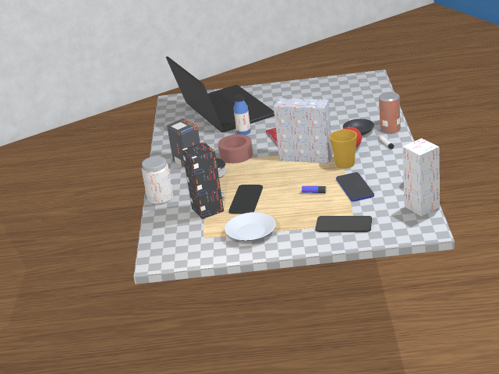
Prompt: i need the depth for the box at pixel (x=203, y=180)
Response: About 2.63 m.

Prompt: Checking: how far is the bottle at pixel (x=242, y=115) from my camera right now?
Response: 3.08 m.

Prompt: What distance separates point (x=225, y=116) from the camera?
Response: Maybe 3.23 m.

Prompt: What is the depth value of point (x=210, y=161)?
Response: The camera is 2.62 m from point (x=210, y=161).

Prompt: Could you estimate how much farther point (x=57, y=68) is from the camera than point (x=157, y=183)?
Response: by 2.42 m

Prompt: Less than 5 m between the lens and point (x=183, y=117)?
Response: yep

Prompt: What's the camera depth reading for point (x=319, y=126)?
Response: Point (x=319, y=126) sits about 2.83 m away.

Prompt: How far off is the bottle at pixel (x=242, y=115) from the box at pixel (x=203, y=180)?
Response: 0.51 m or so.

